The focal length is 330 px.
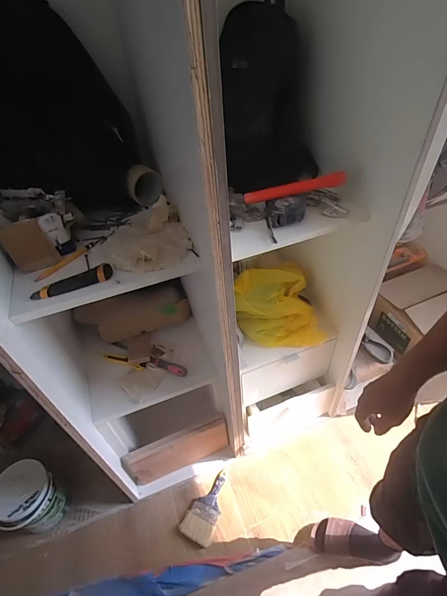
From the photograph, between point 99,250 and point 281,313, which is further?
point 281,313

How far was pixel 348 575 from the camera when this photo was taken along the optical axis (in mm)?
946

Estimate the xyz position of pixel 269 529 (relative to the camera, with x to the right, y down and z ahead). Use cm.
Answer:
(15.1, 75.2, 108.3)

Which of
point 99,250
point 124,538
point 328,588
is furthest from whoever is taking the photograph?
point 124,538

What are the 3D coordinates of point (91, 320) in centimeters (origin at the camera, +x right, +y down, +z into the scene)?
(-39.9, 6.8, 101.2)

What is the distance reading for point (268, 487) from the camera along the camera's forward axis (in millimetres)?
1161

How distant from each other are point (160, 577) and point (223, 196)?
1133 millimetres

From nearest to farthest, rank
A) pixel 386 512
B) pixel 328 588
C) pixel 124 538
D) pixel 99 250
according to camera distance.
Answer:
pixel 386 512 < pixel 99 250 < pixel 328 588 < pixel 124 538

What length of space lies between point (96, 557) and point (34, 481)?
0.311 metres

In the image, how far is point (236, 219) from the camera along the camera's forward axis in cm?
74.0

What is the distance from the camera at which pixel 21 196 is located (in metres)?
0.690

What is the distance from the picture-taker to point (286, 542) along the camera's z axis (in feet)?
3.460

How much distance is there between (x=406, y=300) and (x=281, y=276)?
0.707 meters

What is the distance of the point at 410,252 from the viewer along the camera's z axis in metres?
1.520

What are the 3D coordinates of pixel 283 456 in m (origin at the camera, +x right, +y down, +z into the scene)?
(0.221, 0.589, 1.239)

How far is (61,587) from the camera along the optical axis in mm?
999

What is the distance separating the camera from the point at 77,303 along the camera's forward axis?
24.51 inches

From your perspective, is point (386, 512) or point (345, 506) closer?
point (386, 512)

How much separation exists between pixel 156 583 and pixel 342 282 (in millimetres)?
1064

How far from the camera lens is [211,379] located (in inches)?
37.81

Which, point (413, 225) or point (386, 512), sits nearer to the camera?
point (386, 512)

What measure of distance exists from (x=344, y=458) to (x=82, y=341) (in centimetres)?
100.4

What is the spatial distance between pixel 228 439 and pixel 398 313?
2.704ft
